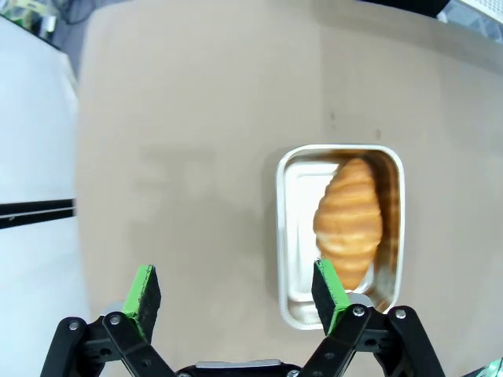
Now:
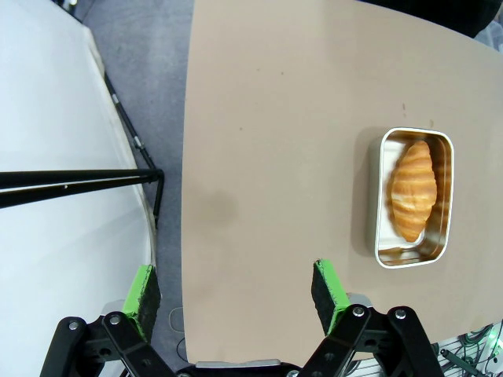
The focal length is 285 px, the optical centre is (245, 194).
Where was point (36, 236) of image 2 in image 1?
out of view
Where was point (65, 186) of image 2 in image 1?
[12, 218]
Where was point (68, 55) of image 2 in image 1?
[42, 83]
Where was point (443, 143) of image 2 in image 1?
[388, 160]
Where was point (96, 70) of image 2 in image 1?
[72, 96]
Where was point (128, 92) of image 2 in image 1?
hidden
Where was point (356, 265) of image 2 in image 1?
[281, 317]
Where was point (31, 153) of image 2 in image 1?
out of view
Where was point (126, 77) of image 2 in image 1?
hidden
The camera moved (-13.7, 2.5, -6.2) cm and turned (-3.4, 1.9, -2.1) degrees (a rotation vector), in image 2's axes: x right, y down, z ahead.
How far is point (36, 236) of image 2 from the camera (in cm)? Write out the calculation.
Same point in image 1: out of view, so can't triangulate
Depth ≈ 59.3 cm
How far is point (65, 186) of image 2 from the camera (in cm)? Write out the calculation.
Same point in image 1: (12, 218)
Lens distortion: too large to triangulate
Depth ≈ 51.3 cm
